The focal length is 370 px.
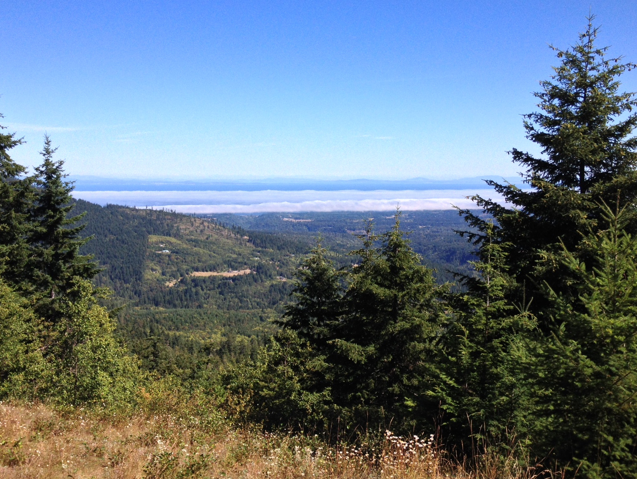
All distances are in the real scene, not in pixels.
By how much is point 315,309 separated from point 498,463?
12165 mm

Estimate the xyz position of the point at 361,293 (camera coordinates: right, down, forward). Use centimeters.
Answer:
(149, 190, 1302)

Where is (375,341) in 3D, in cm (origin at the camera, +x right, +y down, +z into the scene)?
(197, 349, 1273)

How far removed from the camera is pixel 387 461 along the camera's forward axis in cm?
436

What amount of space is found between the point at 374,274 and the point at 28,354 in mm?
13128

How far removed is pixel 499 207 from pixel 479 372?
552 cm

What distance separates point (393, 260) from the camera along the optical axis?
40.9 ft

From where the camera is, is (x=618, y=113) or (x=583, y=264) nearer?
(x=583, y=264)

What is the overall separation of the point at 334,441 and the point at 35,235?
60.1 feet

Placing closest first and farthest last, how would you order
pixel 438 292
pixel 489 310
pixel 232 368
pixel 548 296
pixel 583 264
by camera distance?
1. pixel 583 264
2. pixel 548 296
3. pixel 489 310
4. pixel 438 292
5. pixel 232 368

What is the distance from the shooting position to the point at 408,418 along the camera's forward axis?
26.8 feet

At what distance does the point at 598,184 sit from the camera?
8.57 m

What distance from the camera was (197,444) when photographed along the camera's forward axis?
5.46m

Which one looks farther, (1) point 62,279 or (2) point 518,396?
(1) point 62,279

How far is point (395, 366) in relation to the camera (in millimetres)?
12148

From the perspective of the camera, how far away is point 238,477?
15.1 feet

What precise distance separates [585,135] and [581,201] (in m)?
1.73

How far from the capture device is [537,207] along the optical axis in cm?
917

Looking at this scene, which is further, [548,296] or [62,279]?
[62,279]

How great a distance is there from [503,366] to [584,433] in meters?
1.97

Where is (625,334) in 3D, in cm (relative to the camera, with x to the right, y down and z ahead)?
(347, 107, 420)

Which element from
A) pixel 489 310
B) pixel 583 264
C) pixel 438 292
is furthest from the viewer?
pixel 438 292

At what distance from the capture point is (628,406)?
12.1 feet
